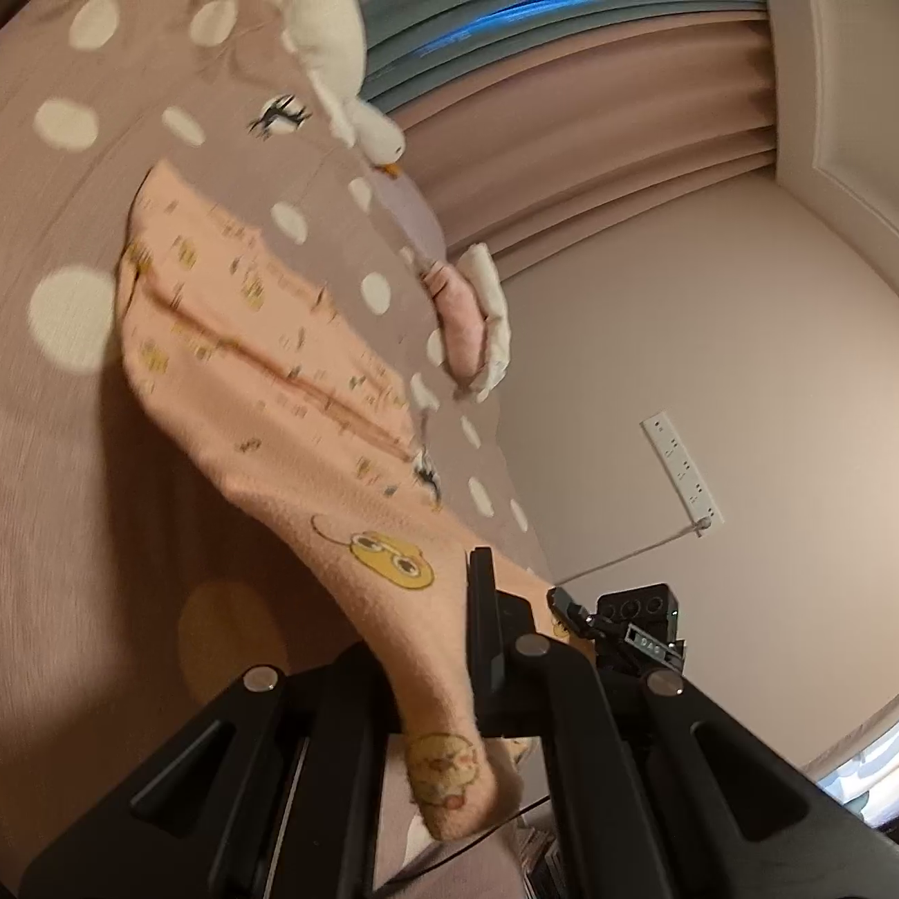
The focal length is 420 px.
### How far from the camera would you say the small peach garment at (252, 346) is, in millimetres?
It's roughly 288 millimetres from the lens.

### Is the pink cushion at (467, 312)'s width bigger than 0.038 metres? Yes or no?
Yes

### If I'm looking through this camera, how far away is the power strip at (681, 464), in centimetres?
Looks like 119.1 centimetres.

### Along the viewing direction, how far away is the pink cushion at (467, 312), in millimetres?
Close to 757 millimetres.

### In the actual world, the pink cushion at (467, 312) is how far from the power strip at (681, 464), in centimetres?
They're about 83.6 centimetres apart.

